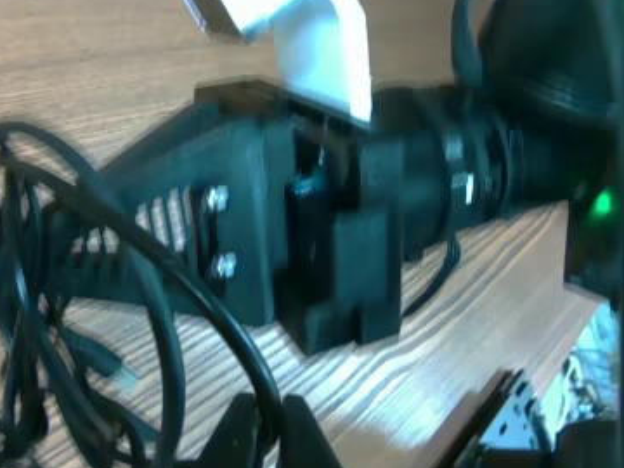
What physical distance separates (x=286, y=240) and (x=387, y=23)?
20.68 inches

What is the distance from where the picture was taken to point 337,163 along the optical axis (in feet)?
0.493

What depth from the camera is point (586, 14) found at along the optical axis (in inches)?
5.81

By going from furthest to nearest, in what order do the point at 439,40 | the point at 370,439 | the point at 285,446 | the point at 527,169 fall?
the point at 439,40 → the point at 370,439 → the point at 527,169 → the point at 285,446

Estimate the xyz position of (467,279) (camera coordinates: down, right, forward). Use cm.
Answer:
(4.8, 16.1, 60.1)

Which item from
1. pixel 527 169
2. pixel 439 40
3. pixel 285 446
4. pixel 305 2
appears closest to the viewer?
pixel 285 446

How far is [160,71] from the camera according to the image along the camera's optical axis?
1.303ft

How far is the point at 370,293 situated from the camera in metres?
0.156

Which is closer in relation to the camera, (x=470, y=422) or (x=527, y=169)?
(x=527, y=169)

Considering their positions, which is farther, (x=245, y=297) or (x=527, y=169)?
(x=527, y=169)

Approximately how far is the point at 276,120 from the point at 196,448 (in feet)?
0.853

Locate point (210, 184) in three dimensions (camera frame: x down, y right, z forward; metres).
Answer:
(-0.013, -0.028, 0.152)

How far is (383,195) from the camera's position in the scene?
152 mm

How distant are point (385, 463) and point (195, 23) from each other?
0.378 m

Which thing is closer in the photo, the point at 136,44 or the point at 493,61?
the point at 493,61

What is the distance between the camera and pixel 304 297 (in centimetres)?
16.0

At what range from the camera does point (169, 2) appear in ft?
1.374

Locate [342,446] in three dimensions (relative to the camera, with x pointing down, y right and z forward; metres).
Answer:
(0.159, 0.022, 0.425)

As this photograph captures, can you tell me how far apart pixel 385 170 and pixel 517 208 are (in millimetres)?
72

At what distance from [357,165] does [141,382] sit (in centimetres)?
24.2

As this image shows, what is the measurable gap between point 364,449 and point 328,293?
32.6 cm

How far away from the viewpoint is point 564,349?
70.5 centimetres

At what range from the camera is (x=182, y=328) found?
0.358 metres
